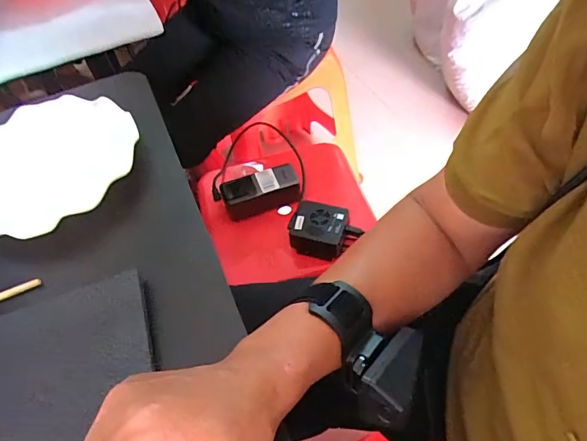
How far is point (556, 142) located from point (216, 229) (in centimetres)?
58.6

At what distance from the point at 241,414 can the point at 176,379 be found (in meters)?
0.04

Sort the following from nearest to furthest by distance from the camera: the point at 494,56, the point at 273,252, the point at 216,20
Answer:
the point at 273,252
the point at 216,20
the point at 494,56

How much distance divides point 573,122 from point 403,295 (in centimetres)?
15.3

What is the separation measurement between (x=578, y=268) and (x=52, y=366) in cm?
33.9

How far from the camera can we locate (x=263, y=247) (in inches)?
27.45

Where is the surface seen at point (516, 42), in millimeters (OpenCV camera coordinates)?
(696, -557, 1324)

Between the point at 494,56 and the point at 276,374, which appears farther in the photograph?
the point at 494,56

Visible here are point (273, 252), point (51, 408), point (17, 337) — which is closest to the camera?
point (51, 408)

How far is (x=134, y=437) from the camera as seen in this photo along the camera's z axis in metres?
0.18

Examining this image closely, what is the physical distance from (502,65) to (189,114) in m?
1.02

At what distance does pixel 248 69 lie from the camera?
916 millimetres

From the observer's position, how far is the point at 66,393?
28.5 centimetres

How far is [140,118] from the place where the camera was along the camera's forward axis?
0.43 m

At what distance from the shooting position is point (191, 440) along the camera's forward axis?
0.19m

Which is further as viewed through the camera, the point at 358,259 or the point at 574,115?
the point at 358,259

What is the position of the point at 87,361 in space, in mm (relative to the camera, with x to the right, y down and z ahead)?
(-146, 100, 297)

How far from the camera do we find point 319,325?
267 mm

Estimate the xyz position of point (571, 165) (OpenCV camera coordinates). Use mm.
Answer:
(150, -30, 230)

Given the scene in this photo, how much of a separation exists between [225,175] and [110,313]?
50.6cm

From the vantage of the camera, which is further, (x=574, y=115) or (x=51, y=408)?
(x=51, y=408)

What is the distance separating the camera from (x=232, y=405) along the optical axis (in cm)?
21.0

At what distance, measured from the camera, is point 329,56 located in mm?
992
